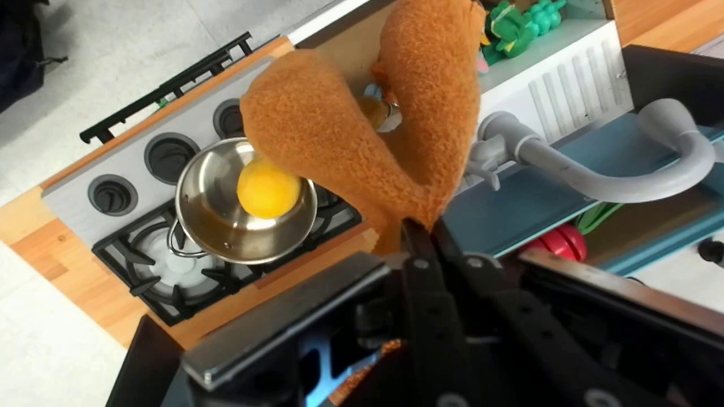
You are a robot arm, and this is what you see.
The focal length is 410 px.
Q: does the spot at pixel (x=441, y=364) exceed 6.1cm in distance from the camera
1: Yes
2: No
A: 1
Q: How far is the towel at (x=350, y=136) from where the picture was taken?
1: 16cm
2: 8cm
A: 1
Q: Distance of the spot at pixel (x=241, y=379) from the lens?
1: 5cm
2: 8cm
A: 2
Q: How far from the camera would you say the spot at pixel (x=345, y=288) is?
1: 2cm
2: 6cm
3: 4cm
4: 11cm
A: 4
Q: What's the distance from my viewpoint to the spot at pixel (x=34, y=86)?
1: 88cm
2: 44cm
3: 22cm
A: 1
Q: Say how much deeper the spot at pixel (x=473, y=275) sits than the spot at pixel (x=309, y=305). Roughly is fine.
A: 2cm.
